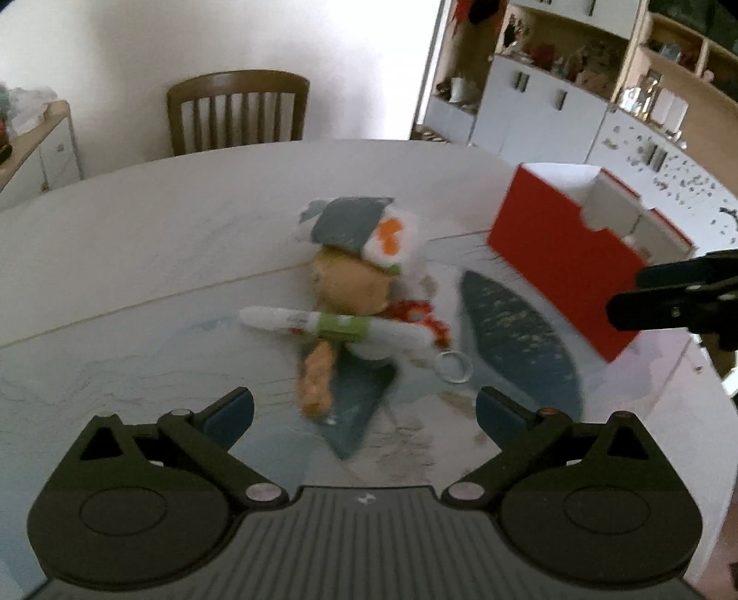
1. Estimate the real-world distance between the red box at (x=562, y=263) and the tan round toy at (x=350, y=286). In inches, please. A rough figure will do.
9 in
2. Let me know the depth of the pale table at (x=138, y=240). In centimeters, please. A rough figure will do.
30 cm
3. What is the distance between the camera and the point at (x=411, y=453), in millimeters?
207 mm
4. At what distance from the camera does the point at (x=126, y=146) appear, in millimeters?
818 mm
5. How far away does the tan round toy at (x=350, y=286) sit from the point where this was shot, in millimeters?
246 mm
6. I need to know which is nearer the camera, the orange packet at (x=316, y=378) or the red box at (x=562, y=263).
The orange packet
